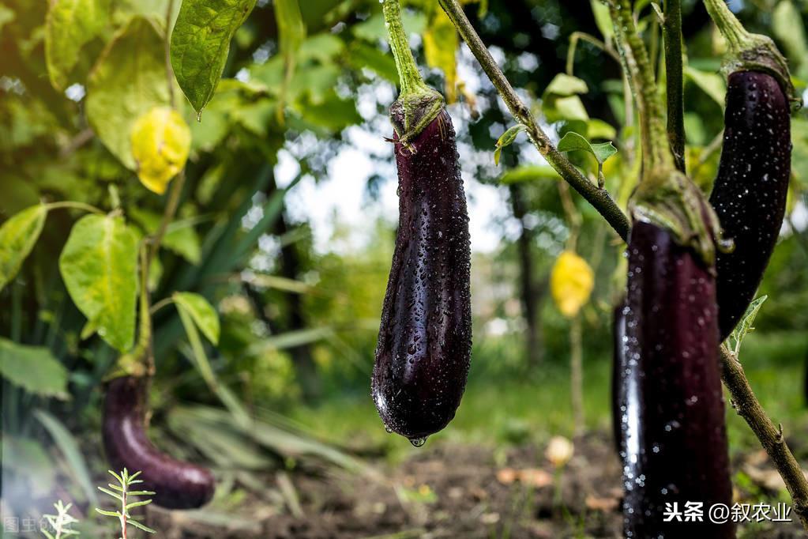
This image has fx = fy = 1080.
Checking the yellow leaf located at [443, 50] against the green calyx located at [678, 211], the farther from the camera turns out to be the yellow leaf.
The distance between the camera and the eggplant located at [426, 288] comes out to 23.1 inches.
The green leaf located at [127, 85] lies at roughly 35.0 inches from the camera.
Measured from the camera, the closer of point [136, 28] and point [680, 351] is point [680, 351].
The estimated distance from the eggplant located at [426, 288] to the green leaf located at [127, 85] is 16.5 inches.
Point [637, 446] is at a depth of 21.1 inches.
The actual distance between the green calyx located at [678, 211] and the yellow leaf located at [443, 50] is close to 15.1 inches.
